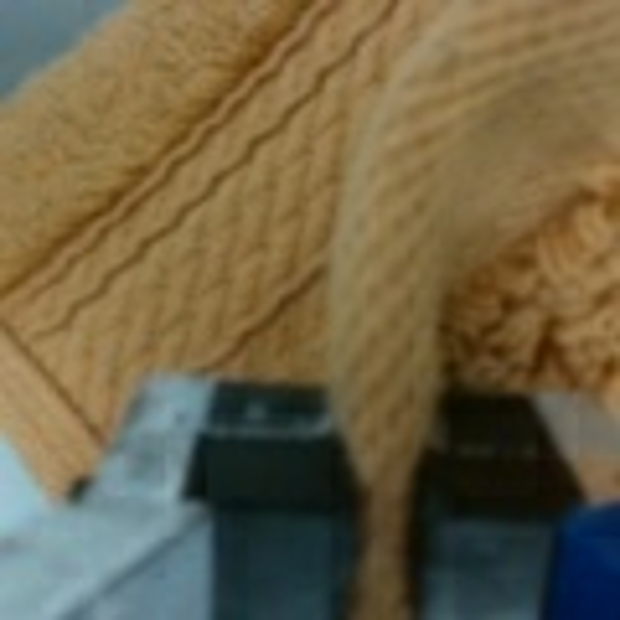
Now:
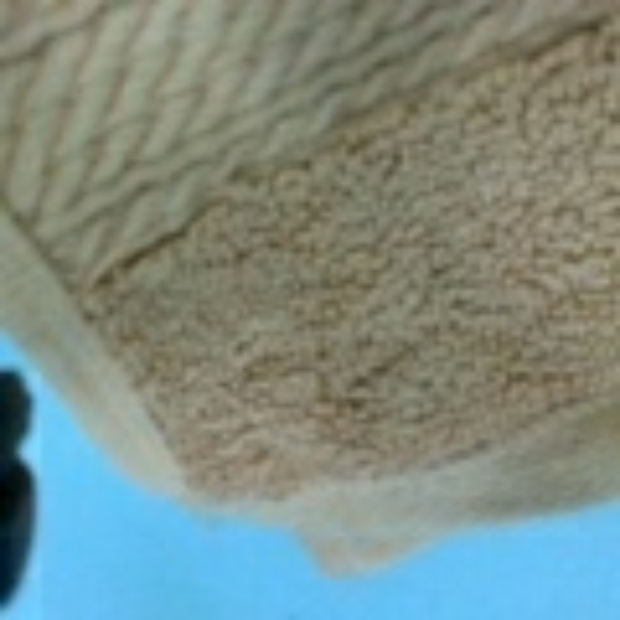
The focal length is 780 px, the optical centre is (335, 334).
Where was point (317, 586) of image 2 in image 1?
out of view
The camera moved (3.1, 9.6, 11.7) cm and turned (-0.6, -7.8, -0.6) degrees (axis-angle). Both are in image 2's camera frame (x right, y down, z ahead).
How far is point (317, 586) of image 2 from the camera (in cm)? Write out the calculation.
In image 1: out of view, so can't triangulate
Depth ≈ 14.9 cm
